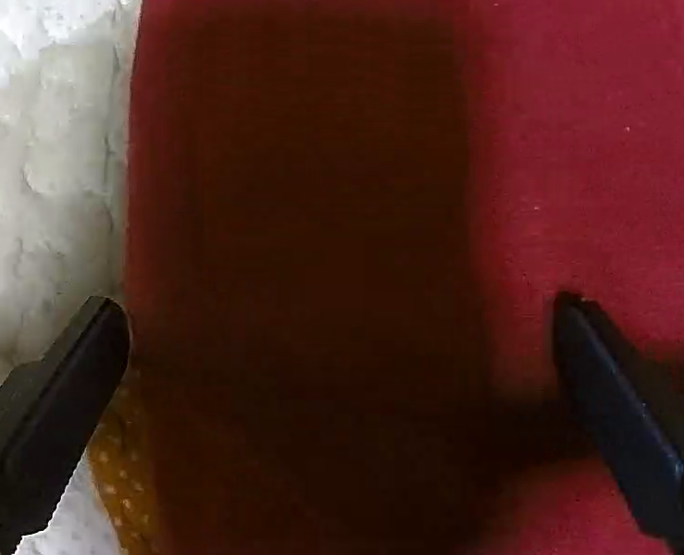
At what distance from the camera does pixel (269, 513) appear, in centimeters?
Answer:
Estimated at 9.9 cm.
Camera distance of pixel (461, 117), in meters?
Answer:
Around 0.106 m.
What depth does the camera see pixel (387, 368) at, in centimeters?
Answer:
10.0 cm from the camera.
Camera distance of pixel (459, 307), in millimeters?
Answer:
Approximately 103 mm.
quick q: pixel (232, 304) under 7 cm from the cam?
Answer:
no
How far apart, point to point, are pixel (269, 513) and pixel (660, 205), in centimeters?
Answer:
10.3 cm
